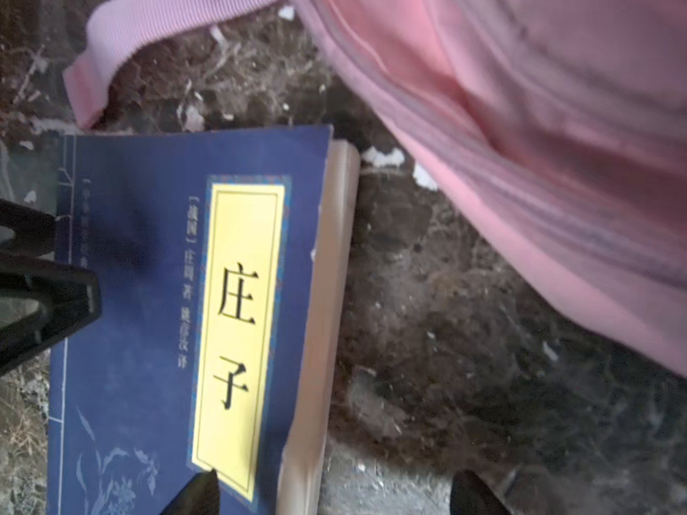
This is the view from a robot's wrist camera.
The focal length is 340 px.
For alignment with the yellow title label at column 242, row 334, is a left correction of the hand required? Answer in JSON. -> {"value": true}
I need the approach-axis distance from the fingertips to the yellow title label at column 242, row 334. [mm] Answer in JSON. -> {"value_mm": 30}
